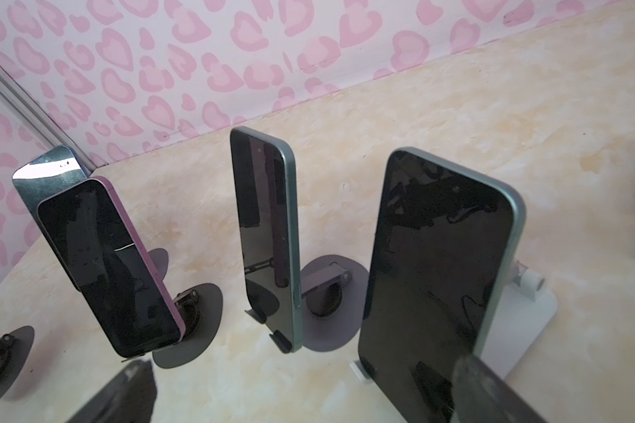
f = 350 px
Query: The purple-edged phone length in cm?
Result: approx. 14.6 centimetres
Query: Depth reading at the purple-edged phone in cm?
Result: approx. 27.8 centimetres
Query: The white stand at (528,304) from the purple-edged phone at (85,223), distance in cm?
Result: approx. 33.1 centimetres
